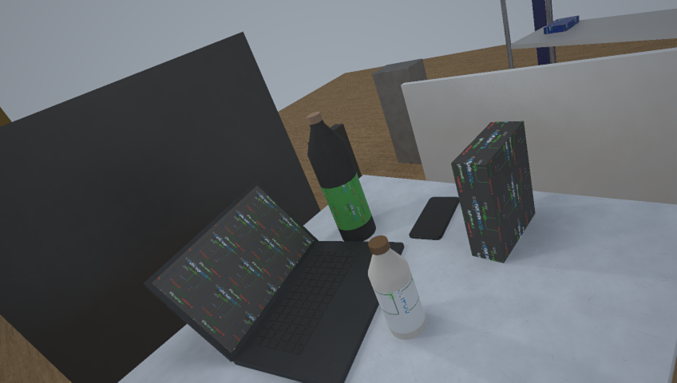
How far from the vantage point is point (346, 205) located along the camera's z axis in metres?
0.833

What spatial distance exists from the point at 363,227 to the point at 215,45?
2.442ft

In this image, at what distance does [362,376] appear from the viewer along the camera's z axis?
22.64 inches

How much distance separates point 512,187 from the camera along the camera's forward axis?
0.666 metres

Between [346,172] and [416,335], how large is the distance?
0.357 meters

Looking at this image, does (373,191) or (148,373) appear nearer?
(148,373)

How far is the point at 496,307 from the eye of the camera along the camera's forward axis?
599 millimetres

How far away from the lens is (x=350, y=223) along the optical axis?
0.855 metres

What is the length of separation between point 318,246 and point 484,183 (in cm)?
43.4

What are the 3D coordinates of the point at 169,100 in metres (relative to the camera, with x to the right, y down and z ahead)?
(-0.484, -0.260, 1.074)

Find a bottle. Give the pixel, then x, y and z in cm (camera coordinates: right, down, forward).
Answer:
(339, 181), at (0.3, -2.1, 80.6)

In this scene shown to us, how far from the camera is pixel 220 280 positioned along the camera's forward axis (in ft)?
2.411

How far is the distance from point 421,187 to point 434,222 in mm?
180

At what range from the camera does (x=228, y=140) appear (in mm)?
1212

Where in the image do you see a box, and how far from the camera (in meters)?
(495,189), 0.616 meters

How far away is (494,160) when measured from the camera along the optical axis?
0.603 meters

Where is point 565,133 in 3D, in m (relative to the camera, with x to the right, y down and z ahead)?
(0.617, -0.157, 1.018)

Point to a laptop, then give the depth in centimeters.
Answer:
(272, 291), 78.8 centimeters

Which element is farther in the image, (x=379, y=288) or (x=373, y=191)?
(x=373, y=191)

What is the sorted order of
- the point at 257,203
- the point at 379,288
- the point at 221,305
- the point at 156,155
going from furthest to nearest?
the point at 156,155 > the point at 257,203 > the point at 221,305 > the point at 379,288
